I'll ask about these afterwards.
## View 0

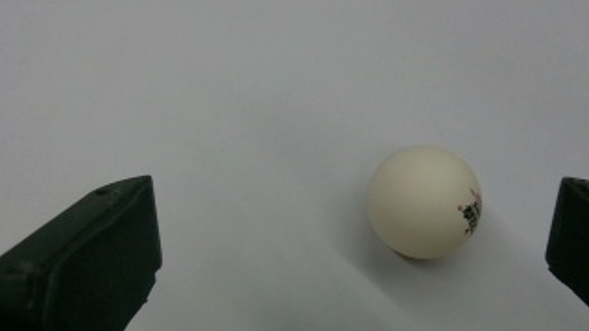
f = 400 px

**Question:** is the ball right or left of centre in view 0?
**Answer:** right

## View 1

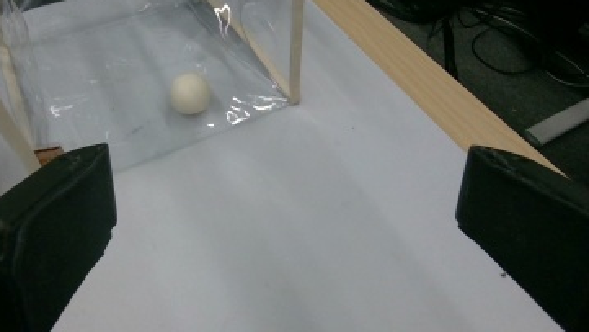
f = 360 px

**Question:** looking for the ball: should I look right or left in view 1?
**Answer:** left

